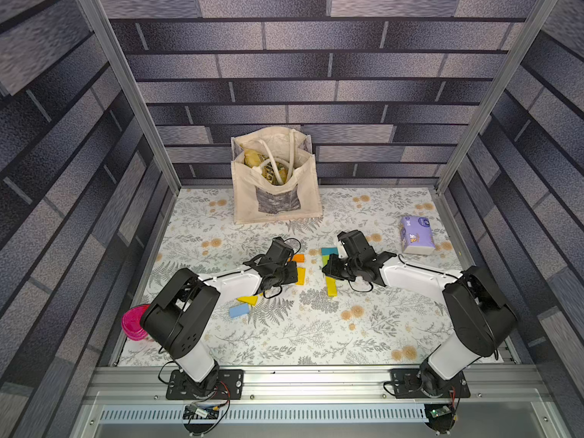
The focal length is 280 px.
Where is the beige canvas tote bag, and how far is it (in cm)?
(274, 169), 97.5 cm
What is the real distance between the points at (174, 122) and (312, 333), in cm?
88.0
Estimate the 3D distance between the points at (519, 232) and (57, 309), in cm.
125.5
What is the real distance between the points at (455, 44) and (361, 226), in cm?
66.1
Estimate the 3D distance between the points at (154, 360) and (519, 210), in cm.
116.4
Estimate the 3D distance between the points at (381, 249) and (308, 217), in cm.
30.5
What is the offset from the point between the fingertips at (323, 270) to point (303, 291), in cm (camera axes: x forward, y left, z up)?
1.0, 6.4, -7.4
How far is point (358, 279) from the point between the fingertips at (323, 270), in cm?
14.0
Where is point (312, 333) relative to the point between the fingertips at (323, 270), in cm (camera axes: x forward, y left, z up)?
-7.3, 3.9, -17.5
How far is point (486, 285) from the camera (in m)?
0.485
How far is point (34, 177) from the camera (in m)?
0.584
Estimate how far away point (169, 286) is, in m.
0.495
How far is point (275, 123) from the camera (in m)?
1.040
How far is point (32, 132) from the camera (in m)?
0.577
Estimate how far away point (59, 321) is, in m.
0.652
